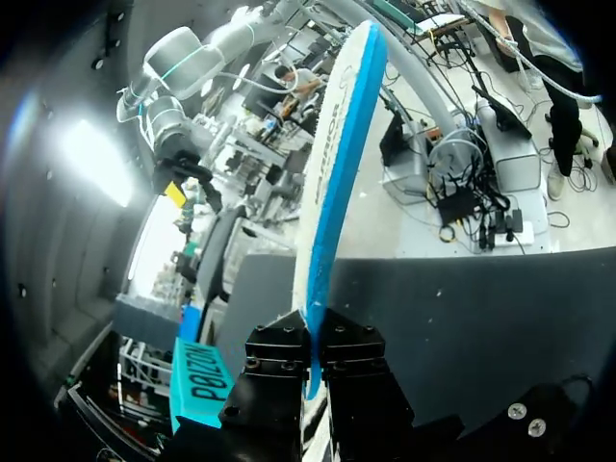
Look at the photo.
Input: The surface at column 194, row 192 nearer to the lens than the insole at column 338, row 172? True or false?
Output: False
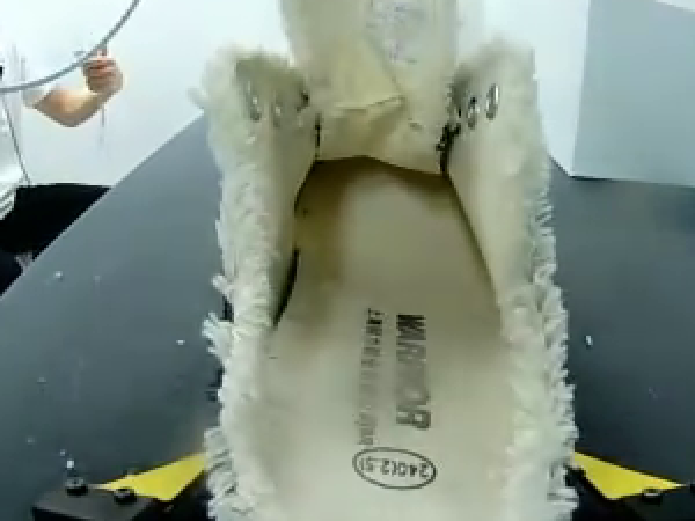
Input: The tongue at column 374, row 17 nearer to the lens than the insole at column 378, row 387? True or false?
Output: False
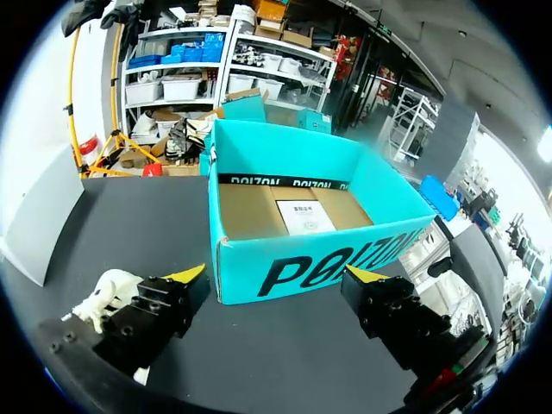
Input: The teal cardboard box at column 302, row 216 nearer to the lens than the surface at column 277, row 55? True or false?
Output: True
